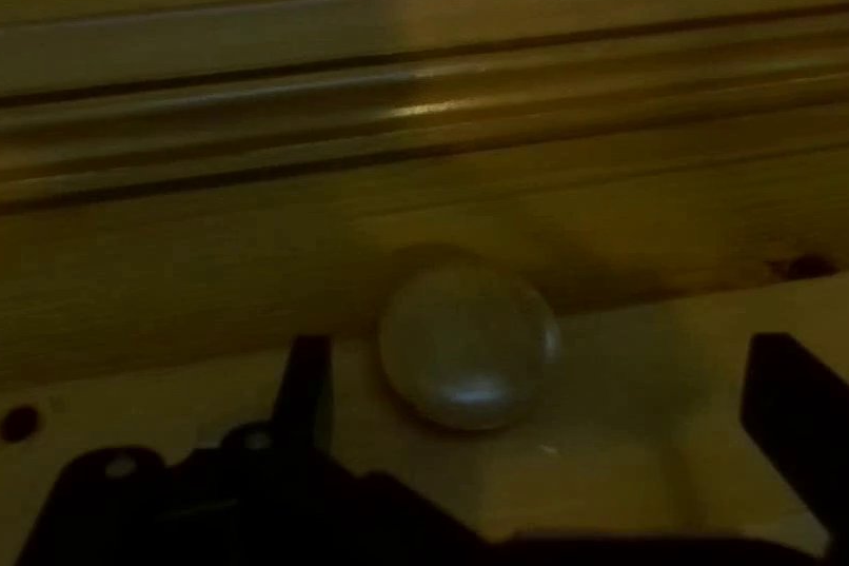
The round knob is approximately 0.043m in width.
